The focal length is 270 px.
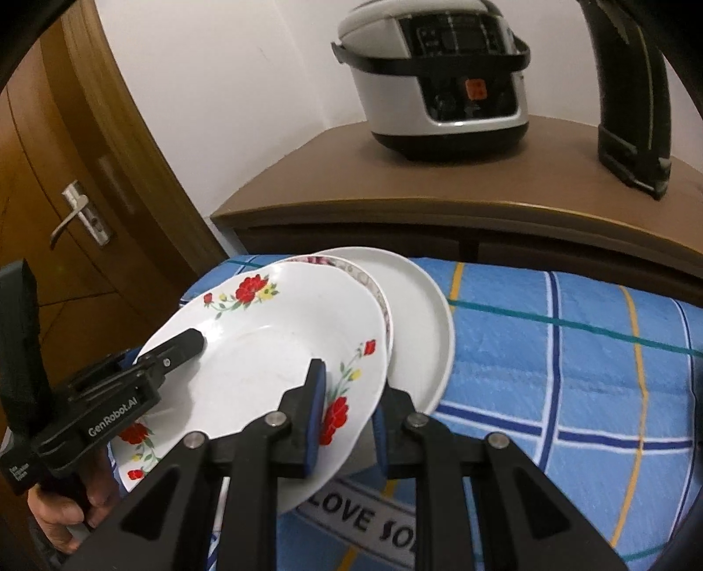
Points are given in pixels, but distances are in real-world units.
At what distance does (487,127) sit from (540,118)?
307mm

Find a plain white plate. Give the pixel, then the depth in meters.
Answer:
(417, 316), 0.188 meters

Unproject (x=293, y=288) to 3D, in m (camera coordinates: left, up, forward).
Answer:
(0.032, 0.008, 0.175)

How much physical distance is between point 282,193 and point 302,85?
381 mm

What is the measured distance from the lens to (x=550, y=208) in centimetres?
15.7

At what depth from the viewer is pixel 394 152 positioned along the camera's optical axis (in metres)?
0.311

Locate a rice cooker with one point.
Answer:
(440, 74)

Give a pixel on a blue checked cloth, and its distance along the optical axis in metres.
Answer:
(570,359), 0.124 metres

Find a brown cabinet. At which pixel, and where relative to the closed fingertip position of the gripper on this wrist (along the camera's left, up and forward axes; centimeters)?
(440, 193), offset (-8.3, 13.0, 8.2)

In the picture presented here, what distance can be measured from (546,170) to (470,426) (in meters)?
0.254

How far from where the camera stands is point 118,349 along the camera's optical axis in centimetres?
41.9

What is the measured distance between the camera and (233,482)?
0.164 ft

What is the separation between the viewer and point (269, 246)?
0.379 m

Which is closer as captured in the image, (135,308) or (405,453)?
(405,453)

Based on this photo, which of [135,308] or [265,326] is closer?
[265,326]

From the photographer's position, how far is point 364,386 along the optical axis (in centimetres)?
10.1

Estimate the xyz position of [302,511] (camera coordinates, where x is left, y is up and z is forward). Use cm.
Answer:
(2.4, -12.3, 12.2)

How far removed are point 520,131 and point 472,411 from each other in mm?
283

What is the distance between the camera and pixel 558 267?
18.4 cm

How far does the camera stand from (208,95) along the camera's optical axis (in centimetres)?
30.6

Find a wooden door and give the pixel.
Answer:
(78, 198)

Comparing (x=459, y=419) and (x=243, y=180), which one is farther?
(x=243, y=180)

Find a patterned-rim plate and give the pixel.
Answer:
[374, 281]
